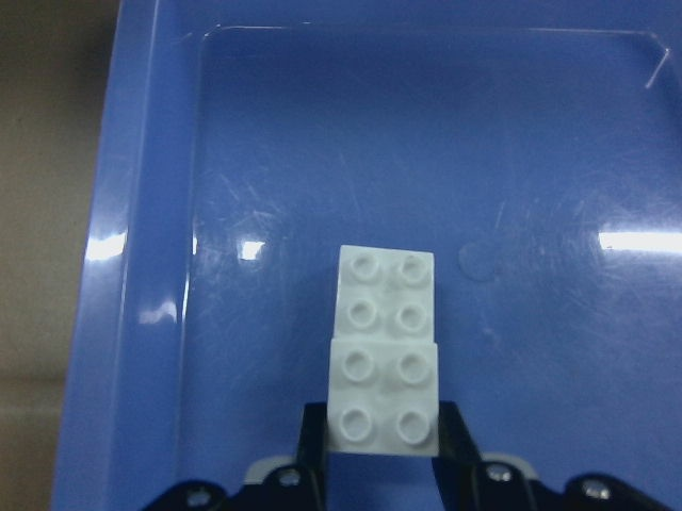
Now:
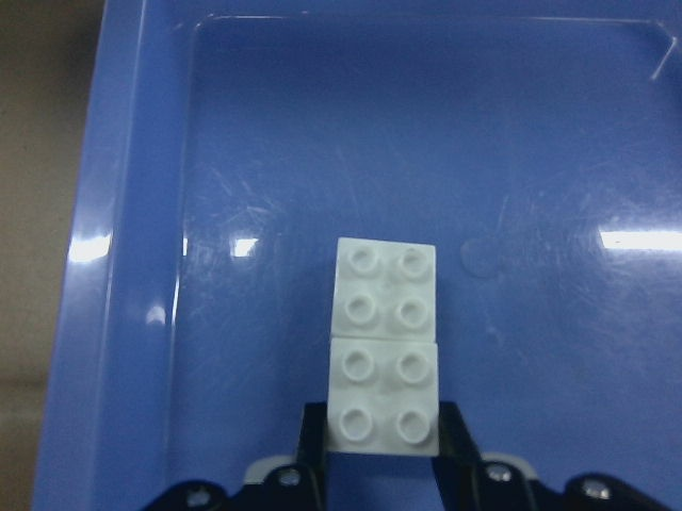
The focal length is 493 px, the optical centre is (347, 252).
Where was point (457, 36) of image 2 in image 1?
[457, 47]
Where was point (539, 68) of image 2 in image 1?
[536, 78]
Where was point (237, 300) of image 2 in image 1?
[244, 302]
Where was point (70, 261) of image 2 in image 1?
[87, 264]
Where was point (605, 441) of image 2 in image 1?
[596, 438]
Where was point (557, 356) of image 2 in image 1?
[551, 356]
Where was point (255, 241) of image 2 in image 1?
[261, 244]
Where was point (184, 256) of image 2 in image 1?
[194, 258]
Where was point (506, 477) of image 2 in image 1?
on the gripper
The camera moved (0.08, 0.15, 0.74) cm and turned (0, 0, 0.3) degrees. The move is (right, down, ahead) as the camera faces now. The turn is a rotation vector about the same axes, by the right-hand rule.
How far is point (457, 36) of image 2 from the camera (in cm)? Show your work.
Same point in image 1: (457, 47)
Lens distortion: small
Without the rotation = (457, 47) rotated by (0, 0, -0.3) degrees = (456, 46)
Shift in y = 46 - 36 = 10 px
Pixels from centre = 46 - 252 = -206 px
Depth = (focal length · move down - pixels from centre · move ahead) / shift = (493 · 0.15 - (-206) · 0.74) / 10 = (73.95 - (-152.44)) / 10 = 226.39 / 10 = 22.6 cm
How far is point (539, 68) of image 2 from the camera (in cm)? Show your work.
Same point in image 1: (536, 78)
Lens distortion: small
Without the rotation = (536, 78) rotated by (0, 0, -0.3) degrees = (535, 77)
Shift in y = 77 - 68 = 9 px, too small to triangulate
Estimated depth ≈ 21.4 cm
